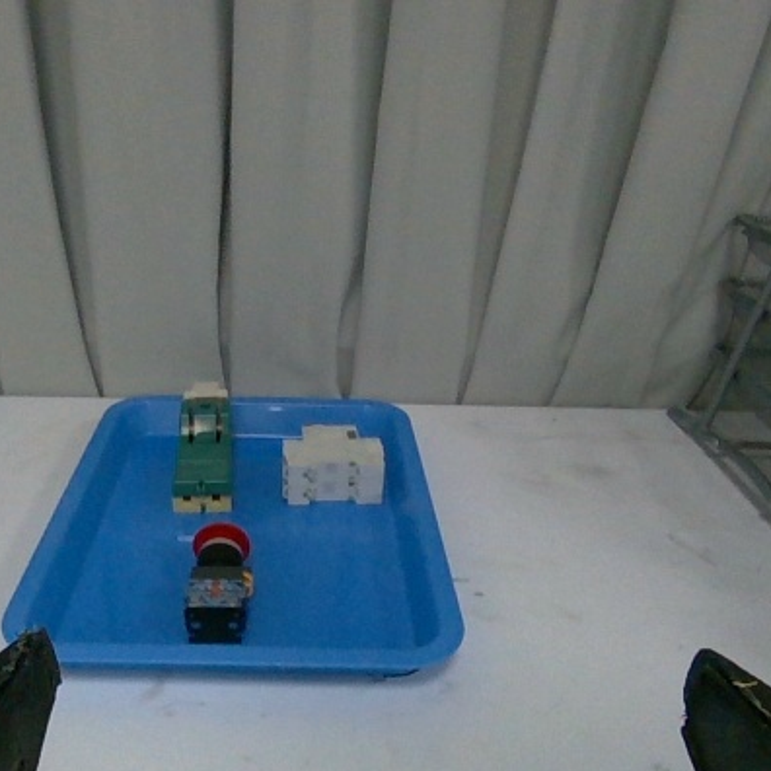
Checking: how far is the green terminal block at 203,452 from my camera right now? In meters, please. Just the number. 0.621
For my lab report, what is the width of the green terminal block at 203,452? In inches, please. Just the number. 1.7
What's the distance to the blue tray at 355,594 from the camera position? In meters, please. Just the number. 0.514
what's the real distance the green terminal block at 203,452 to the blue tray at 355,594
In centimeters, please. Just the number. 18.3
